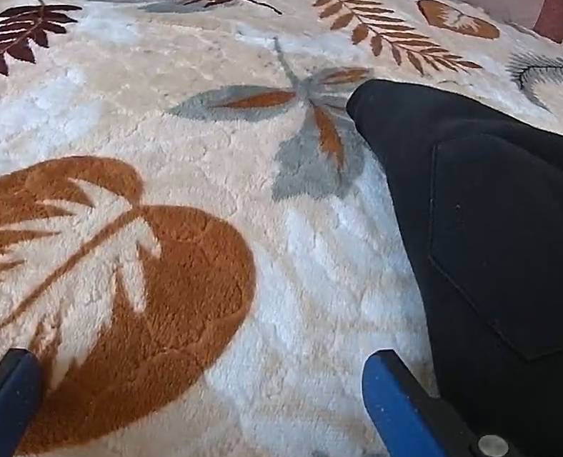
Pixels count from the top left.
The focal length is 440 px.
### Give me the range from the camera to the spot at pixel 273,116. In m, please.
0.221 m

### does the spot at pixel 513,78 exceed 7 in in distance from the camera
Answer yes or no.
yes

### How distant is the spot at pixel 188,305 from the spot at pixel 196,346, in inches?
0.6 in

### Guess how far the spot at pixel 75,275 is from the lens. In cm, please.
12.9 cm

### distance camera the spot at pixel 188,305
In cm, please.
13.5 cm

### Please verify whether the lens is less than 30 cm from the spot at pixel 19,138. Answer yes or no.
yes

